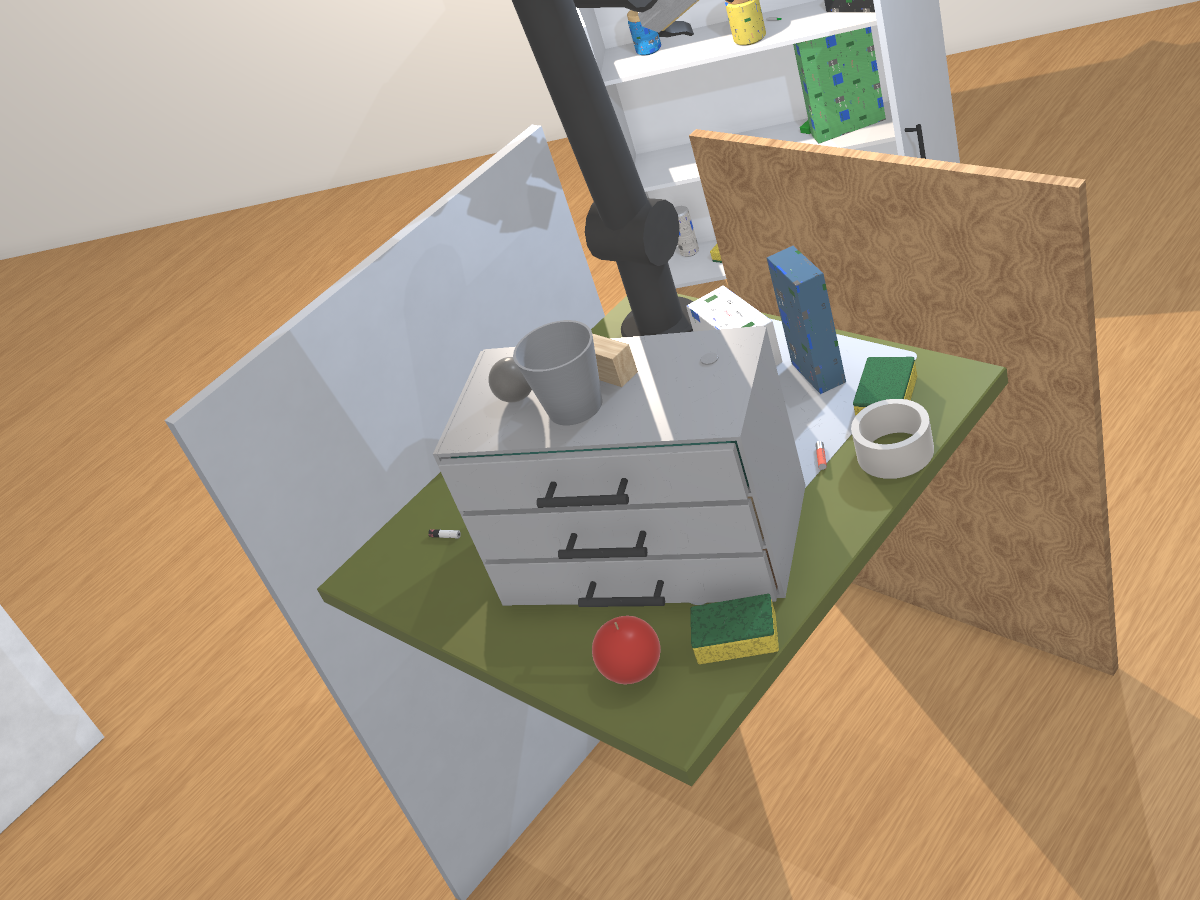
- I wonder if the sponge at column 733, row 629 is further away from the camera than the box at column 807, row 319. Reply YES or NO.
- NO
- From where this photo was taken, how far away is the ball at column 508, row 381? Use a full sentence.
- In this image, the depth of the ball at column 508, row 381 is roughly 1.59 meters.
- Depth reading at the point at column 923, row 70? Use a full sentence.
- The range from the camera to the point at column 923, row 70 is 3.08 meters.
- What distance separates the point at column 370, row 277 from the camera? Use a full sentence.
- The camera depth at the point at column 370, row 277 is 1.95 meters.
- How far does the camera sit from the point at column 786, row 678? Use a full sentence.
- The point at column 786, row 678 is at a depth of 2.62 meters.
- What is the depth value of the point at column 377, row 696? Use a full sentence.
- The estimated depth of the point at column 377, row 696 from the camera is 2.16 meters.
